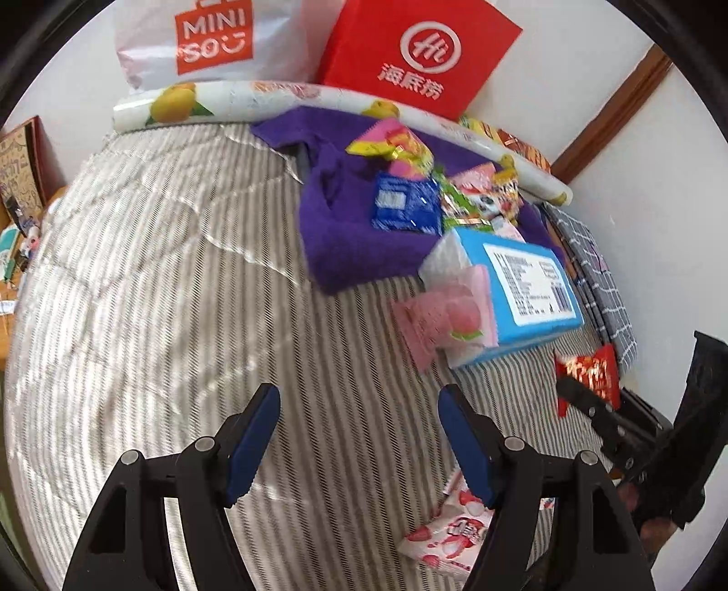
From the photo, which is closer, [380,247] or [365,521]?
[365,521]

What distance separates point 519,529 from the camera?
4.1 centimetres

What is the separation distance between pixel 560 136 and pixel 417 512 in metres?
0.864

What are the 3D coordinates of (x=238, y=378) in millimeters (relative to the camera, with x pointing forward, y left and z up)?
(146, 68, -35)

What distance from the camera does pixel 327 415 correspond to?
6.05 inches

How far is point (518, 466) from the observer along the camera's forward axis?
0.061 m

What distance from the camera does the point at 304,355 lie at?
0.166m

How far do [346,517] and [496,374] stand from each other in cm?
16.1

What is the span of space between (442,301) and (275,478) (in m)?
0.142

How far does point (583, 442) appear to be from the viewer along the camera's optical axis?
0.225 metres

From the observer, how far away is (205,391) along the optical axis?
0.135m

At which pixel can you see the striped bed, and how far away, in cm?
(181, 282), 15.7 cm

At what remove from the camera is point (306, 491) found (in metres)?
0.129

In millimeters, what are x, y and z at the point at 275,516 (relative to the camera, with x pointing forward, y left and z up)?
(117, 45, -107)

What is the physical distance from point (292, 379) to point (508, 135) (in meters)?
0.659

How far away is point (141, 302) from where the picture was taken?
14.0 cm

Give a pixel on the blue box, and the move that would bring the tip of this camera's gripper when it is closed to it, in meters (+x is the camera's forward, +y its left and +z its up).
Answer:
[528, 291], offset (0.051, -0.127, 0.054)

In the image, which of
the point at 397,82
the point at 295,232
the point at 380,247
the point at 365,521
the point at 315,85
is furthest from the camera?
the point at 397,82

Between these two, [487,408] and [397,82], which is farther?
[397,82]
